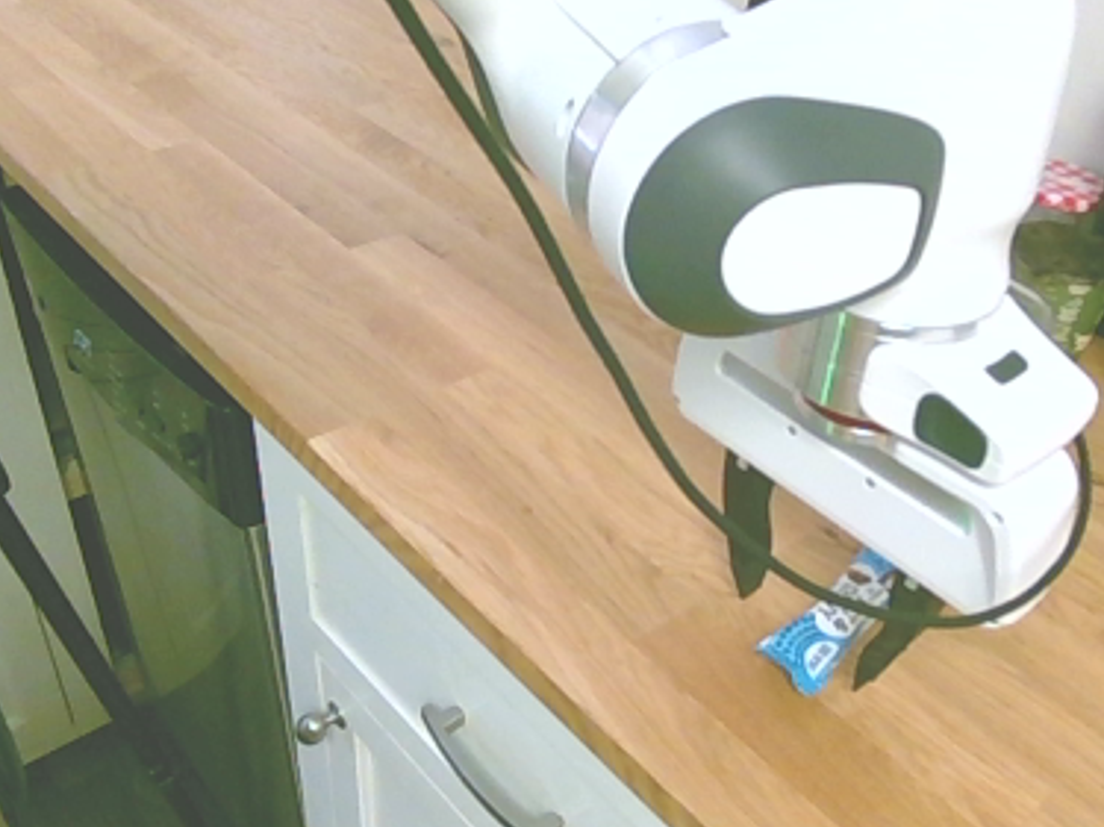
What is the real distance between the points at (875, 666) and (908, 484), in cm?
11.4
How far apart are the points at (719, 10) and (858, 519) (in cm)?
22.5
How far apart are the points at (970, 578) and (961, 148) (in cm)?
18.1
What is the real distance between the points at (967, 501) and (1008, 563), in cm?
2.9
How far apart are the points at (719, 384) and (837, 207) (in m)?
0.197
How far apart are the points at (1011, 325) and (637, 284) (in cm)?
17.4
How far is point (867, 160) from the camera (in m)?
0.347
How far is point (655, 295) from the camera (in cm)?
36.5
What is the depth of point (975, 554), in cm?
46.3
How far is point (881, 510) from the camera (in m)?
0.494
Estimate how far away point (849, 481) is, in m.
0.502
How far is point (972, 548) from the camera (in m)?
0.463
